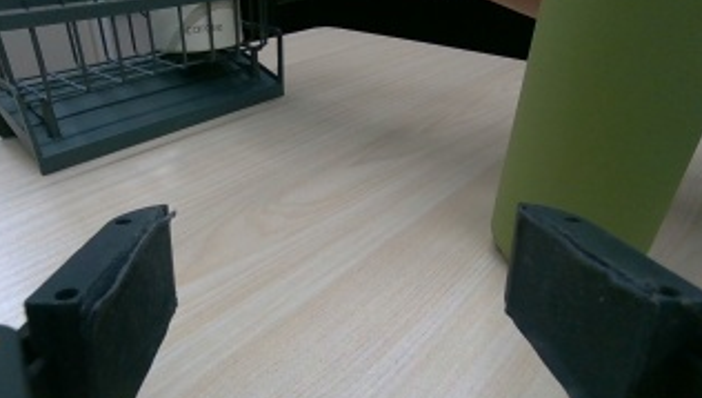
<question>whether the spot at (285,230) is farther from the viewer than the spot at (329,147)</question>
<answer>No</answer>
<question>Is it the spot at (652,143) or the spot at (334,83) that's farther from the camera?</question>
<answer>The spot at (334,83), by depth.</answer>
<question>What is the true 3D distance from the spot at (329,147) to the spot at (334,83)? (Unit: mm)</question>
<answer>Best guess: 164 mm.</answer>
